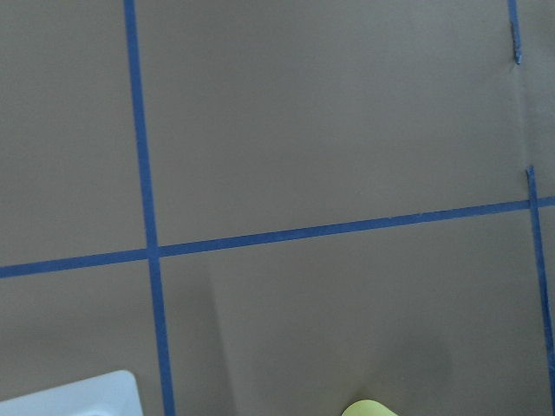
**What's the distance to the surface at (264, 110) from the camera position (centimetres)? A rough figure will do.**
39 centimetres

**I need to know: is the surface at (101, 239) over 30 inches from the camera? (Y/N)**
N

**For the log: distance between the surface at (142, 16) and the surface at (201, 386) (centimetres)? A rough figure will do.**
35 centimetres

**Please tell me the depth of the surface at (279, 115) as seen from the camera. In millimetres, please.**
396 millimetres

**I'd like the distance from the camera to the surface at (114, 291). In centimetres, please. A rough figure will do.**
37 centimetres

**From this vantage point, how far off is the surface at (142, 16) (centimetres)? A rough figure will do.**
38 centimetres

